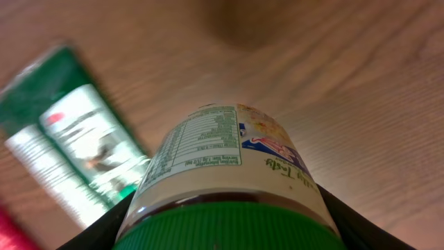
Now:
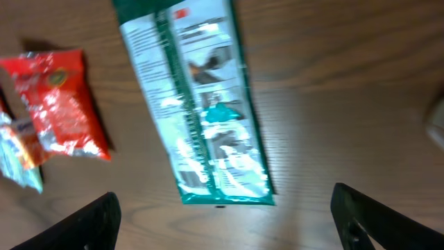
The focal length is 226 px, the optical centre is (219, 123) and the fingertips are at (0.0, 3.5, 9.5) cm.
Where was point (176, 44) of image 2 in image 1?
[61, 146]
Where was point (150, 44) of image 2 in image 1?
[38, 153]
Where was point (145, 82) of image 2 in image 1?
[50, 188]
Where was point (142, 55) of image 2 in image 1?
[36, 164]
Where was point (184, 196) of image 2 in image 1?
out of view
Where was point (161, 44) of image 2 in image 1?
[48, 150]
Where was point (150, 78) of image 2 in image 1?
[53, 182]
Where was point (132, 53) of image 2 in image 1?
[26, 164]
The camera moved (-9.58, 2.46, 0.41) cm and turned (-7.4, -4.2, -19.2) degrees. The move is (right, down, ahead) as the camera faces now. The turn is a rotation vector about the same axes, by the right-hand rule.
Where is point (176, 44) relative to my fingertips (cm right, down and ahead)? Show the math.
In image 1: (61, 146)
Lens distortion: small
With the camera's turn undone = (61, 146) rotated by (7.4, 4.2, 19.2) degrees = (89, 68)
Parallax in x = 89 - 176 = -87 px
Pixels from centre = 89 - 219 = -130 px
Depth = (focal length × move right - pixels from centre × move ahead) / parallax = (226 × (-9.58) - (-130) × 0.41) / (-87) = (-2165.08 - (-53.3)) / (-87) = -2111.78 / (-87) = 24.3 cm
Right of the camera ≈ -4.7 cm
Down from the camera ≈ -8.7 cm
Offset = (right, down, depth) - fingertips = (-4.7, -8.7, 24.3) - (0.0, 3.5, 9.5) = (-4.7, -12.2, 14.8) cm
Would closing now pinch that exact spot? no
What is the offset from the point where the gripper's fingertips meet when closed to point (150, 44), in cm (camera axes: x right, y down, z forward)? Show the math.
In image 1: (38, 153)
Lens distortion: small
With the camera's turn undone = (38, 153) rotated by (7.4, 4.2, 19.2) degrees = (67, 68)
Parallax in x = 67 - 150 = -83 px
Pixels from centre = 67 - 219 = -152 px
Depth = (focal length × move right - pixels from centre × move ahead) / parallax = (226 × (-9.58) - (-152) × 0.41) / (-83) = (-2165.08 - (-62.32)) / (-83) = -2102.76 / (-83) = 25.3 cm
Right of the camera ≈ -7.9 cm
Down from the camera ≈ -9.0 cm
Offset = (right, down, depth) - fingertips = (-7.9, -9.0, 25.3) - (0.0, 3.5, 9.5) = (-7.9, -12.5, 15.8) cm
Would closing now pinch that exact spot? no
